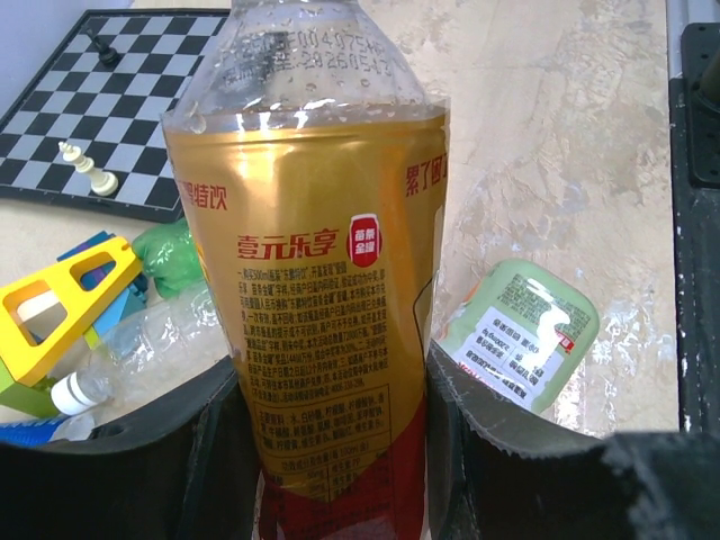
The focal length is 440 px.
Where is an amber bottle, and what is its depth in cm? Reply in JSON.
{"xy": [326, 258], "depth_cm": 7.9}
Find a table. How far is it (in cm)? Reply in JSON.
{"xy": [563, 134], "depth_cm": 41.7}
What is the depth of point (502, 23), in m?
0.498
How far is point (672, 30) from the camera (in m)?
0.453
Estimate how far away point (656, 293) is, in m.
0.339
